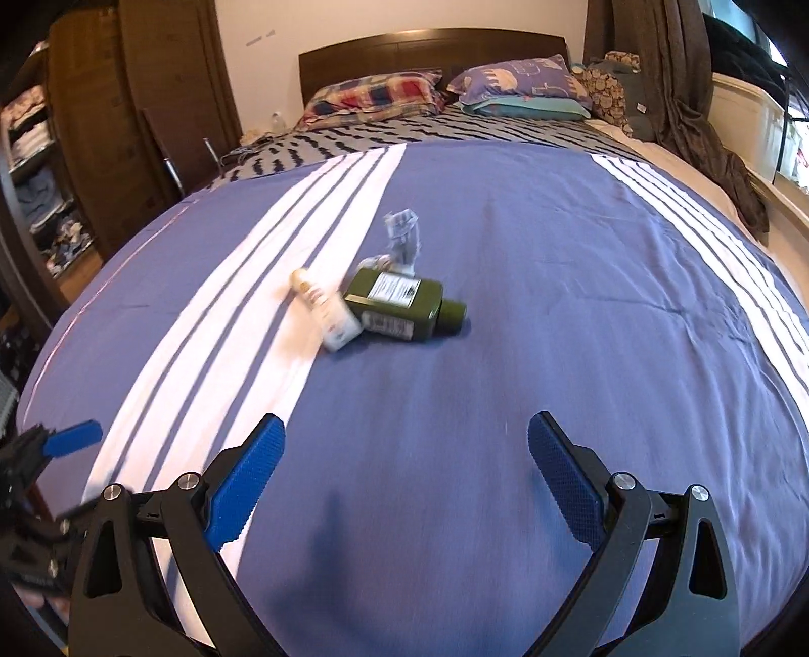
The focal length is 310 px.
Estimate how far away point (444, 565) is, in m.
0.109
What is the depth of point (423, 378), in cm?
18.8
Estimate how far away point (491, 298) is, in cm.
23.2
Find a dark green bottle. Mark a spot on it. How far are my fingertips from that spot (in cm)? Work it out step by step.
Where the fingertips would meet: pixel (406, 418), depth ~ 12.9 cm
Dark green bottle: pixel (400, 307), depth ~ 20.0 cm
Ahead = object depth - fingertip depth = 20.0 - 12.9 = 7.1 cm
Right of the fingertips ~ -0.4 cm
Down from the fingertips ~ -5.3 cm
Total distance = sqrt(ahead**2 + right**2 + down**2) = sqrt(7.1**2 + (-0.4)**2 + (-5.3)**2) = 8.9 cm
